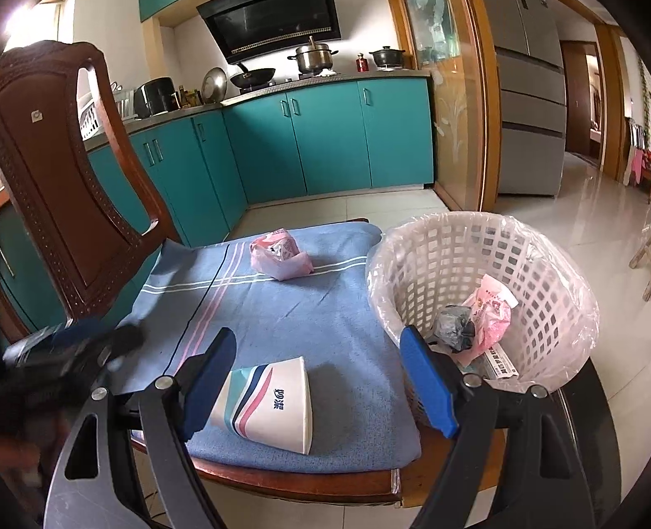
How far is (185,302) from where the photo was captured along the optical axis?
36.4 cm

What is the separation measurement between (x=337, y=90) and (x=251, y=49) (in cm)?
86.5

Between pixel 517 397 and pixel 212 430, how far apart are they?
0.24m

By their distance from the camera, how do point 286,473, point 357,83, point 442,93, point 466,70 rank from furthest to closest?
point 357,83 → point 442,93 → point 466,70 → point 286,473

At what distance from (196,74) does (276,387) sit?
227.2 centimetres

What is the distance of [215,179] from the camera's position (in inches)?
49.71

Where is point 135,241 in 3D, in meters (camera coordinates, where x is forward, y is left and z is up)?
(0.367, 0.342, 0.042)

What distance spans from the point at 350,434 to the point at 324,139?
4.979 ft

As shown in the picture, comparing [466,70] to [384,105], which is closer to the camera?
[466,70]

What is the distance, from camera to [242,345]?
0.911ft

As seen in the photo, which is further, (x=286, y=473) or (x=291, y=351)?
(x=291, y=351)

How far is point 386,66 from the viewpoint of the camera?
1.35 meters

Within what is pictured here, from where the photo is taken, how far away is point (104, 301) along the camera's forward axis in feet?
0.92

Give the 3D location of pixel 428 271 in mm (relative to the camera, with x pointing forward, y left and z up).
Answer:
(371, -159, -11)

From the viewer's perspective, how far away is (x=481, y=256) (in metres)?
0.35

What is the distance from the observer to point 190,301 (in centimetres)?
36.3

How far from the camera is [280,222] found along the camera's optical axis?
1480 millimetres

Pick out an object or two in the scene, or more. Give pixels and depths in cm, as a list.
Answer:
- blue cloth (291, 318): 30.0 cm
- crumpled pink plastic bag (279, 259): 31.9 cm
- white lattice bin (490, 259): 34.4 cm
- paper cup (269, 402): 18.0 cm
